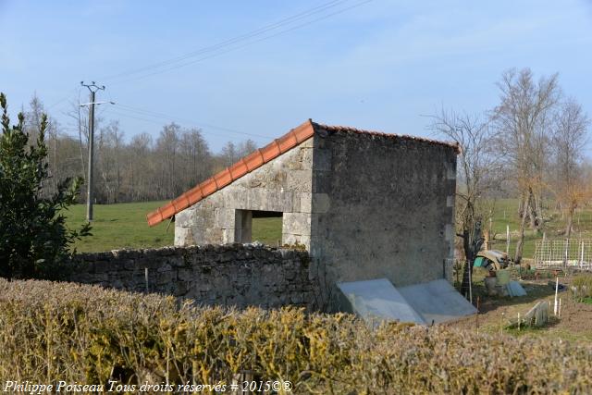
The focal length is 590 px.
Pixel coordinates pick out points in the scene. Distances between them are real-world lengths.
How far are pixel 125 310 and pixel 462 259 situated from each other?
15503 millimetres

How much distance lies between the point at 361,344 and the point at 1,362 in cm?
296

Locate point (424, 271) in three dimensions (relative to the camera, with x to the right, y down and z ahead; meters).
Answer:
(2.53, 1.46, 11.64)

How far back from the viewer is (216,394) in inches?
146

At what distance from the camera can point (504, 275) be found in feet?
44.3

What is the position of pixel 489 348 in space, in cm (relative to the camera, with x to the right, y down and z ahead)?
(100, 78, 304)

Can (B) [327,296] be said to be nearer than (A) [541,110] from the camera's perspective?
Yes

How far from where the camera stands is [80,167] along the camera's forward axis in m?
45.1

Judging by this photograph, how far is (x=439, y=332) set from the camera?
341cm

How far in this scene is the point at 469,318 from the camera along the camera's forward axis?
11023 millimetres

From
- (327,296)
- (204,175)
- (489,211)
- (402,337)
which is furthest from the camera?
(204,175)

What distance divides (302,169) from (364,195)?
1.43 meters

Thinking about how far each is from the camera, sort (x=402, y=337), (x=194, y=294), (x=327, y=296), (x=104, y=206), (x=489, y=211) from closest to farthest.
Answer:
(x=402, y=337), (x=194, y=294), (x=327, y=296), (x=489, y=211), (x=104, y=206)

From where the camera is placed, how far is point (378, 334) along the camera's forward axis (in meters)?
3.39

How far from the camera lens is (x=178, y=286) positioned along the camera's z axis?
7.64m

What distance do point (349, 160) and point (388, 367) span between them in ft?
22.2

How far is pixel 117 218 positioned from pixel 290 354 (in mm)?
26943

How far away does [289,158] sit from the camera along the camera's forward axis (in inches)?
367

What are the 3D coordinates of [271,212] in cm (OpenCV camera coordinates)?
(-43, 26, 1044)

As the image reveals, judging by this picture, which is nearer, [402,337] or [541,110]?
[402,337]

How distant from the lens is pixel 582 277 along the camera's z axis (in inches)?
551

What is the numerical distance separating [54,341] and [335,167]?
5.91 meters

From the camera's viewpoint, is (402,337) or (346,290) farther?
(346,290)
